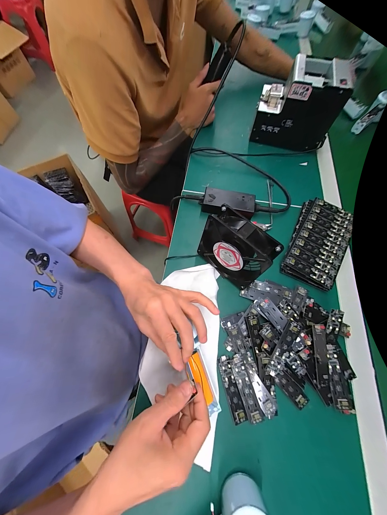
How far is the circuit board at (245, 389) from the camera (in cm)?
29.1
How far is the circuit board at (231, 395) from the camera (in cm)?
29.2
